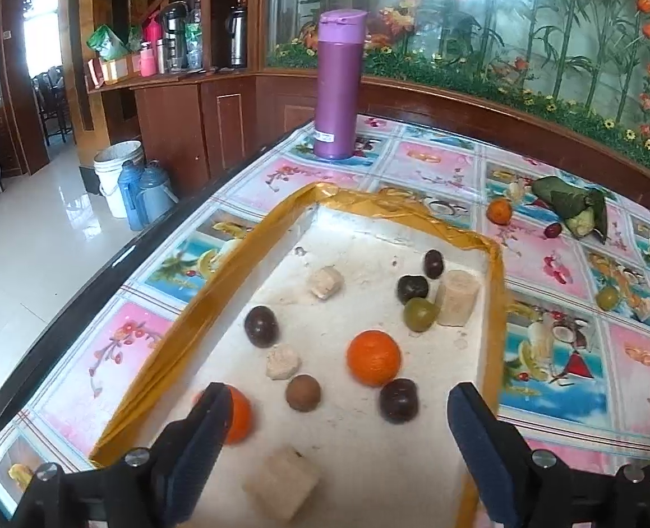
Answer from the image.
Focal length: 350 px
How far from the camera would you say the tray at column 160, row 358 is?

17.6 centimetres

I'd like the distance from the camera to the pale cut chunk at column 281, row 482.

13.5 centimetres

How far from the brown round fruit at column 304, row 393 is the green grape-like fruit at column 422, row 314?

10.4 centimetres

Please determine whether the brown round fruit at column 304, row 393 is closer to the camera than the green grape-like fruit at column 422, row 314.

Yes

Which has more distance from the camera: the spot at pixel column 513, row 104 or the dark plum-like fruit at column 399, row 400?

The spot at pixel column 513, row 104

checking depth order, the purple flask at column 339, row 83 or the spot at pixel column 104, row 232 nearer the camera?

The purple flask at column 339, row 83

